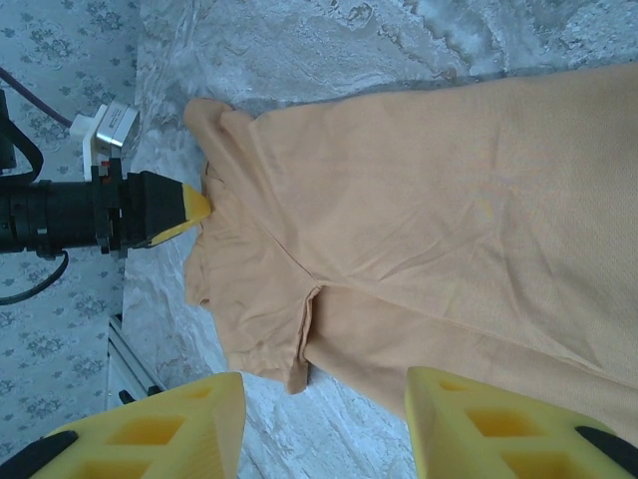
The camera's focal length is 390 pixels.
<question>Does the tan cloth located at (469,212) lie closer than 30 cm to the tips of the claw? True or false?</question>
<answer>true</answer>
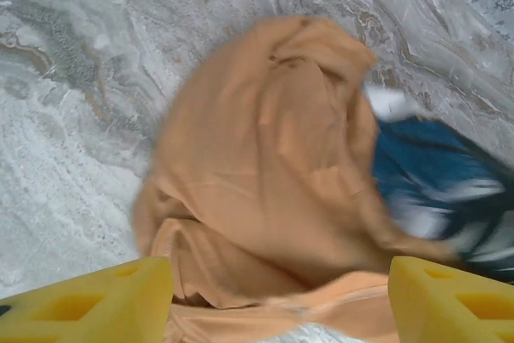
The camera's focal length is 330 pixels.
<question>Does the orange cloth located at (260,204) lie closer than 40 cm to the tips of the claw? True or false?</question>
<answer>true</answer>
